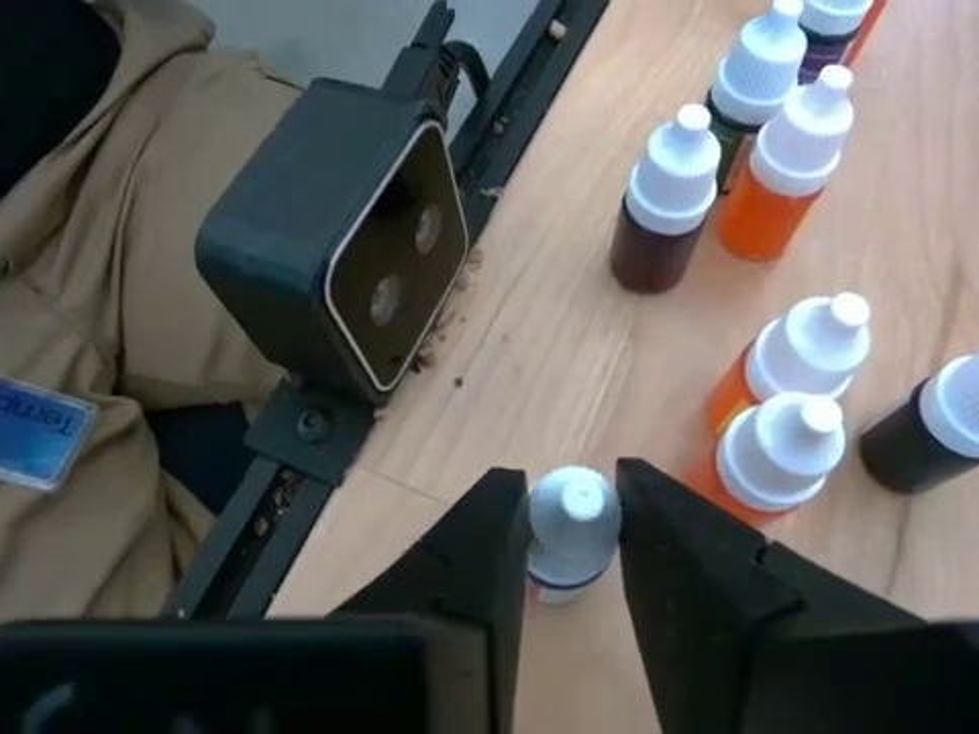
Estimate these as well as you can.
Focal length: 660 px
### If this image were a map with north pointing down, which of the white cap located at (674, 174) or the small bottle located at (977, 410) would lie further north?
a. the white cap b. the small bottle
b. the small bottle

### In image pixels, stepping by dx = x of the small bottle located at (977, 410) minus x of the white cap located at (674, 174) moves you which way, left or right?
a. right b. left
a. right

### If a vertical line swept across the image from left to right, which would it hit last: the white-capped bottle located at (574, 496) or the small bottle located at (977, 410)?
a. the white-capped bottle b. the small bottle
b. the small bottle

